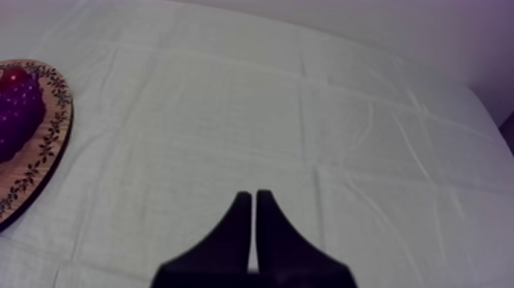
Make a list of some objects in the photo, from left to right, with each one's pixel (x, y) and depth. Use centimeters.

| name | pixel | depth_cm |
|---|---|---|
| purple grape bunch | [22, 106] | 25.3 |
| round wooden board | [23, 178] | 24.0 |
| white tablecloth | [392, 167] | 38.7 |

